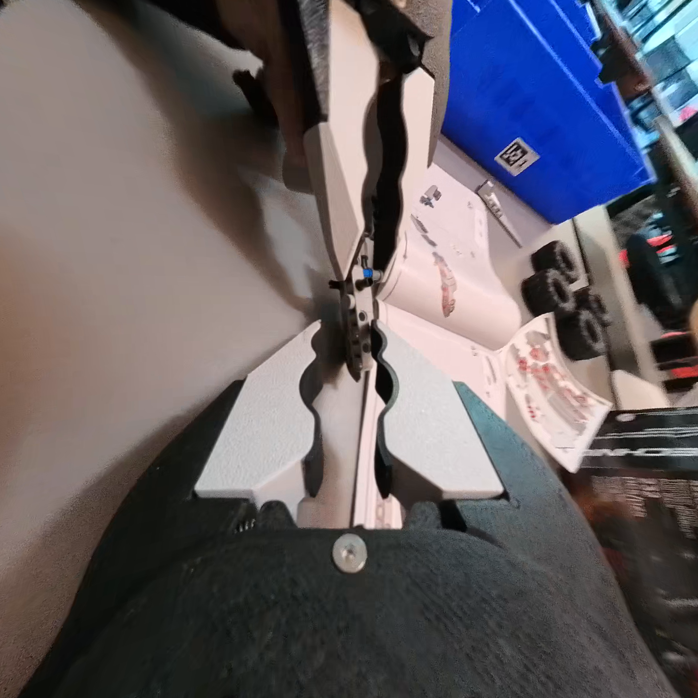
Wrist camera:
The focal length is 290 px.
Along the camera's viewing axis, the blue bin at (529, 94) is eleven inches out.
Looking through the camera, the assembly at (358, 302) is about six inches away.
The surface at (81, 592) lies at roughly two inches from the camera.
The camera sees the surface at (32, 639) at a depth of four inches.
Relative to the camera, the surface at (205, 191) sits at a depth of six inches.
